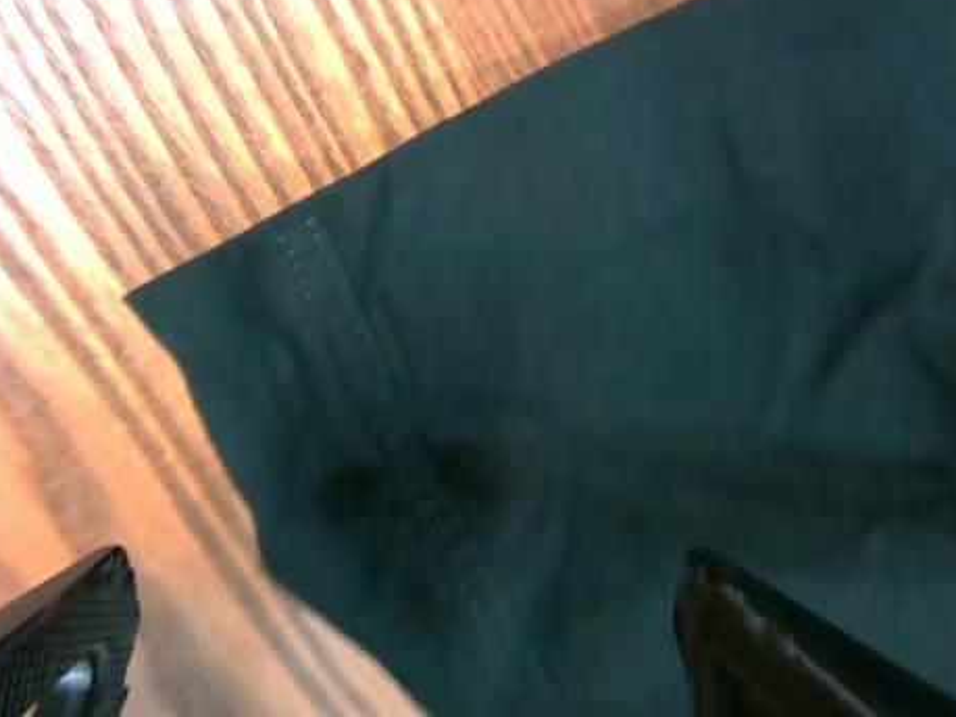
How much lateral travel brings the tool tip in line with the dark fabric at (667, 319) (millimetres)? right by 66 mm
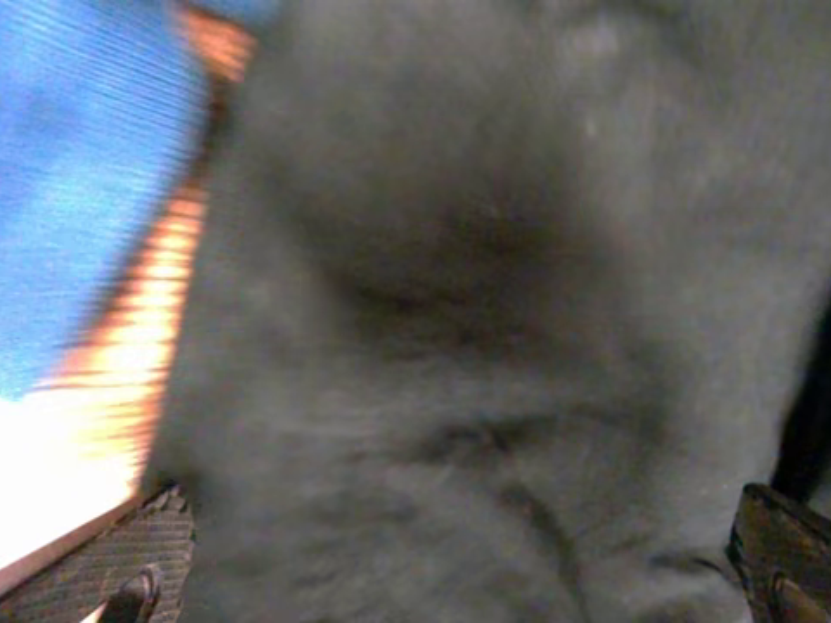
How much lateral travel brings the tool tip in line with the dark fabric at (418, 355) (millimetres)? left by 12 mm
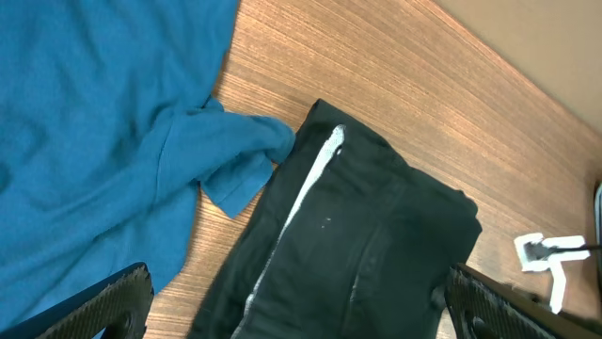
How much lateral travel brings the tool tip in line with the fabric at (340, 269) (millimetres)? right by 42 mm
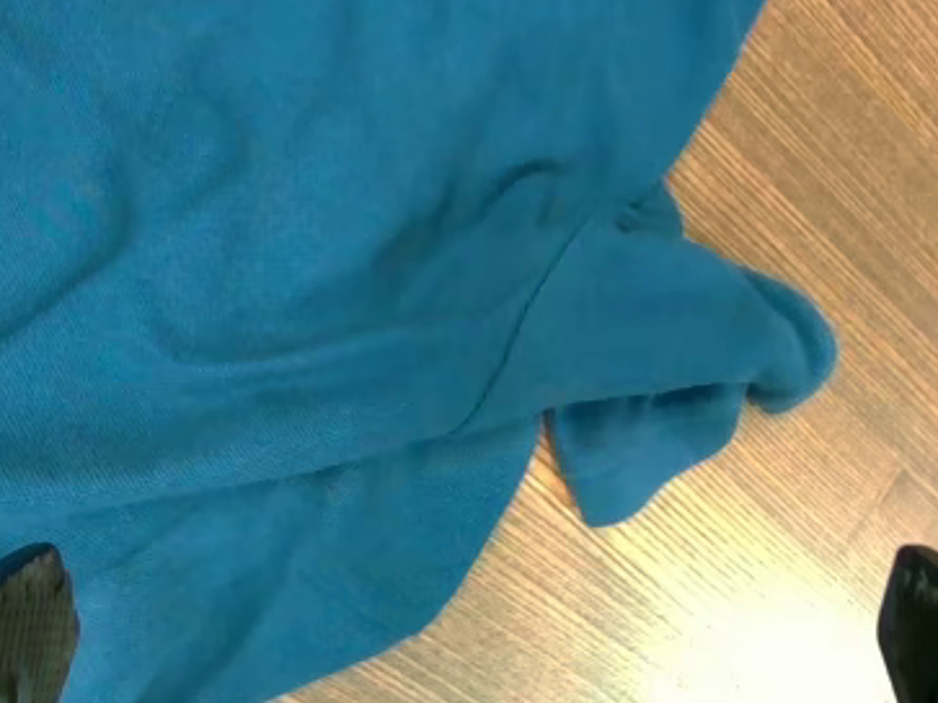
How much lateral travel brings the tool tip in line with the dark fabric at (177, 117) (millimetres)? left by 76 mm
